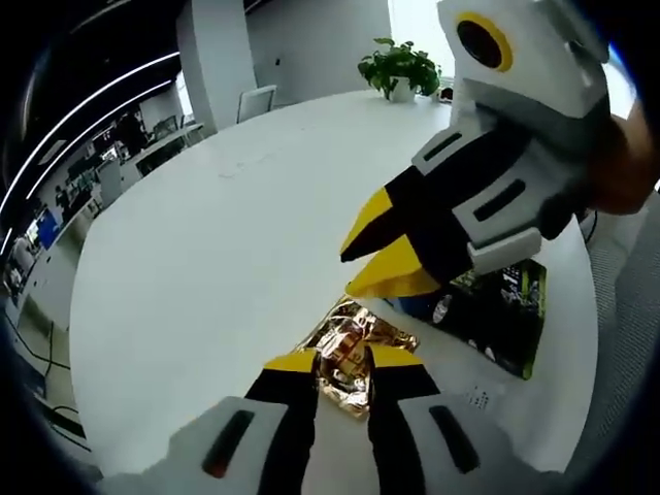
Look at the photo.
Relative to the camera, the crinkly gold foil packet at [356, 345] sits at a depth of 13.1 cm.
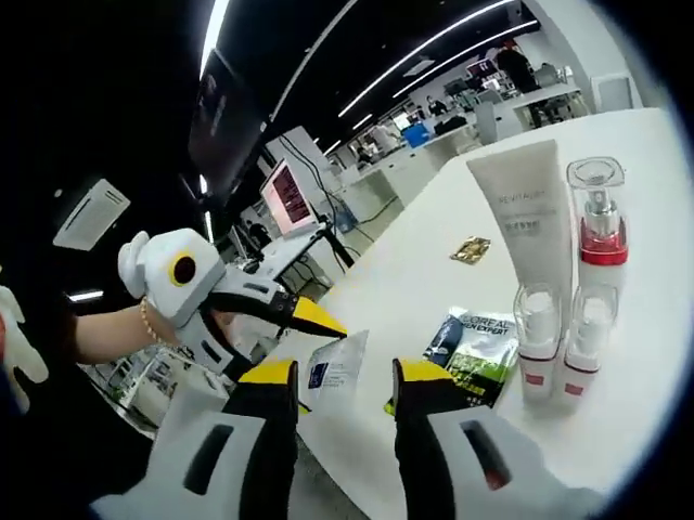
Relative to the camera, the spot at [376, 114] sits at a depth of 468.7 cm.
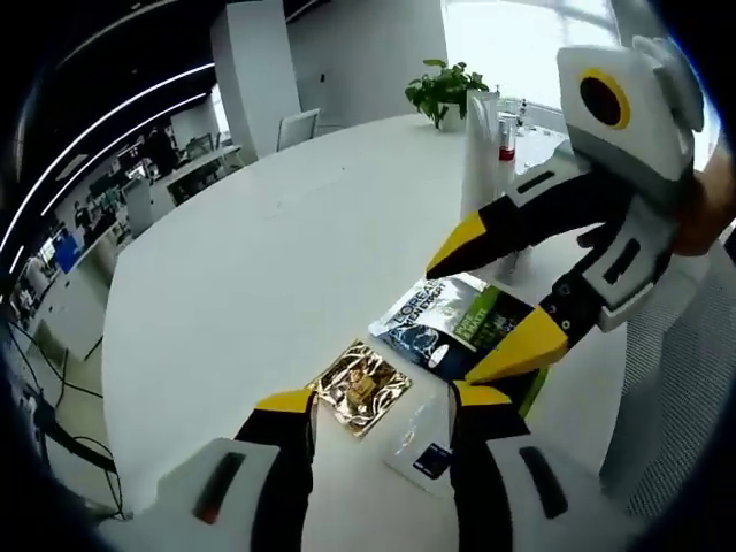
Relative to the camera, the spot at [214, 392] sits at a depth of 18.2 cm.
